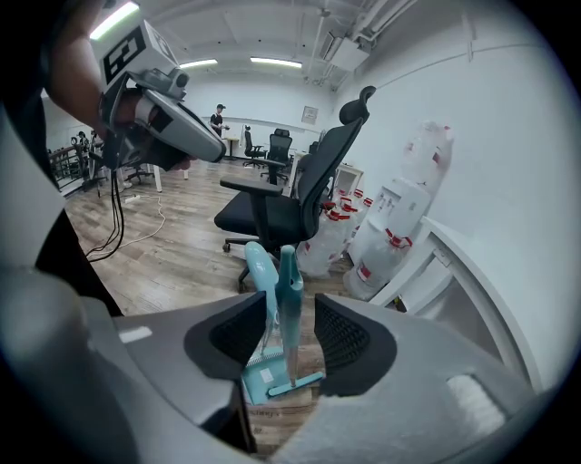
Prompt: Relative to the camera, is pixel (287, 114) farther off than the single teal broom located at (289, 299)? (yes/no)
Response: Yes

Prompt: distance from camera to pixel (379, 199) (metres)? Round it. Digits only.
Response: 0.98

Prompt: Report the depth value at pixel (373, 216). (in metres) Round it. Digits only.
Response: 1.04

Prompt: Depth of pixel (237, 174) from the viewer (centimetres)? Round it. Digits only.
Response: 290

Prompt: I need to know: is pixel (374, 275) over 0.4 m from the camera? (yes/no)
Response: Yes

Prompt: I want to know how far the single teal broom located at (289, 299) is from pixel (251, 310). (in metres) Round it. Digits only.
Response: 0.03

